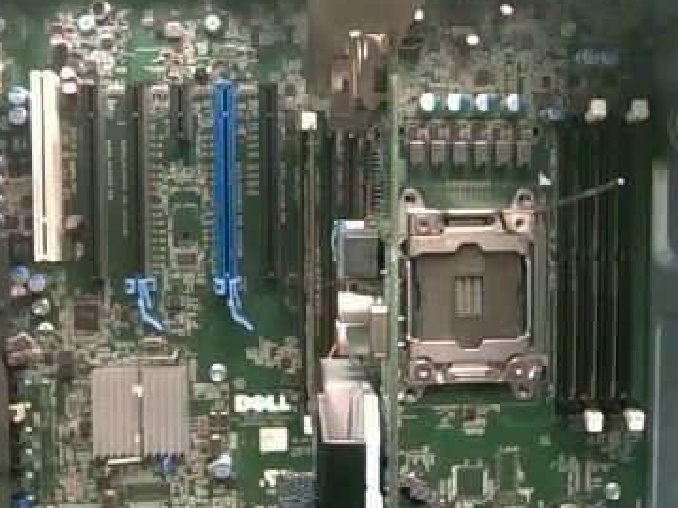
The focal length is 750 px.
Of the gpu at pixel 350,499 and pixel 416,176, the more remote from the camera is pixel 416,176.
The distance from the CPU socket at pixel 465,297 to the gpu at pixel 350,499 is 243 mm.
The distance between the lens and the CPU socket at pixel 465,297 is 360 mm.
Relative to the camera, pixel 46,437 sits at a depth of 345 mm.
The real-world distance between pixel 27,2 and pixel 46,437 is approximately 203 mm.
In camera coordinates, pixel 159,459 has a depth of 350 mm.
Pixel 429,31 and pixel 592,295 sit about 150 mm from each other.
The distance from the camera to pixel 429,31 is 357 mm.
